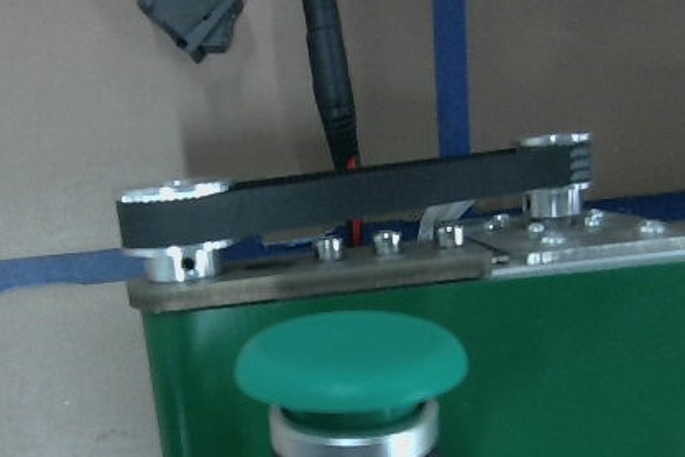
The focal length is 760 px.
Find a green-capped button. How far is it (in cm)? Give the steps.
Pixel: (355, 367)
Edges: (235, 369), (465, 369)
Size in the image = 465 - 235 = 230 px
True size ≈ 4.2 cm
Depth = focal length * true size / size in the image = 760 * 4.2 / 230 = 13.9 cm
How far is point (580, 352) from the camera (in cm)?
18.1
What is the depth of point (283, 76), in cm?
22.7
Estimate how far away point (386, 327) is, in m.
0.15
